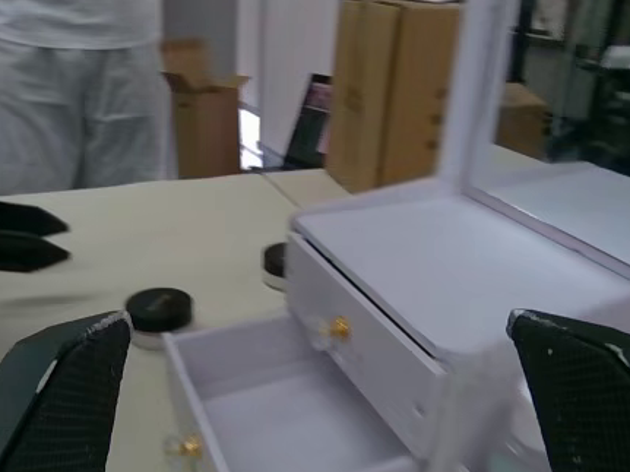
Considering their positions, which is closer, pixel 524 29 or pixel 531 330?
pixel 531 330

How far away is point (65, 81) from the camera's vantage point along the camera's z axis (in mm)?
1139

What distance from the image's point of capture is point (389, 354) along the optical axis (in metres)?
0.265

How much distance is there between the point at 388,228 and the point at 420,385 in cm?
12.1

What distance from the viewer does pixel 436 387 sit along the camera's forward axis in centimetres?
23.7

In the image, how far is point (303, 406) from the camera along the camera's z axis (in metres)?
0.350

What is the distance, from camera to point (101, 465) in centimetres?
8.2

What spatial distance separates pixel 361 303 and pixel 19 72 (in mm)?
1084

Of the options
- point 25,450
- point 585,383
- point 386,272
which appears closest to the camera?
point 25,450

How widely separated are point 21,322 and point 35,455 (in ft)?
1.428

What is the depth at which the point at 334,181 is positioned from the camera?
0.809m

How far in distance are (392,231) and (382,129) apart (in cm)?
36.3

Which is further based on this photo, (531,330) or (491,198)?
(491,198)

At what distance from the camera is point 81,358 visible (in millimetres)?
74

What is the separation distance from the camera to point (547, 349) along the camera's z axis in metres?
0.096

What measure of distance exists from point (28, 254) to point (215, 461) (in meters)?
0.251

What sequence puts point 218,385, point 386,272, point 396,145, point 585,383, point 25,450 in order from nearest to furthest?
point 25,450 < point 585,383 < point 386,272 < point 218,385 < point 396,145

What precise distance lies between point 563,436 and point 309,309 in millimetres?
251

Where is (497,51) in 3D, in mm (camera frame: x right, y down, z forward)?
(110, -111, 365)

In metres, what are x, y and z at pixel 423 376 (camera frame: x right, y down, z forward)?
(0.046, 0.060, 0.243)

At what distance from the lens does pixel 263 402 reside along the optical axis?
1.163 ft

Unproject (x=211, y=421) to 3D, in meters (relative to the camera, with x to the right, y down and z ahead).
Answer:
(-0.063, 0.113, 0.338)

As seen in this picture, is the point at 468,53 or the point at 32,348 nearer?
the point at 32,348
